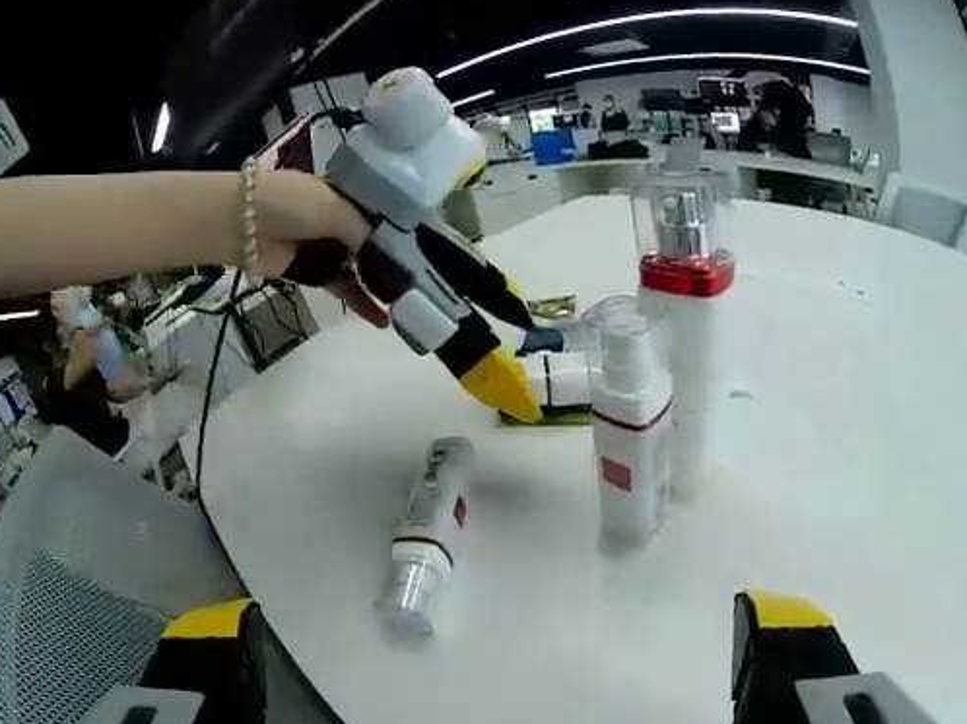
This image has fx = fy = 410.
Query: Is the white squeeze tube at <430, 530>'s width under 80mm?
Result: Yes
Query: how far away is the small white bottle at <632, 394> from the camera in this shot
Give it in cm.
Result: Roughly 14.5cm
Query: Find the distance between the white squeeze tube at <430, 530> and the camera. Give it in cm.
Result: Roughly 20.6cm
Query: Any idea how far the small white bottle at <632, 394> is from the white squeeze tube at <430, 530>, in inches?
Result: Roughly 4.8in
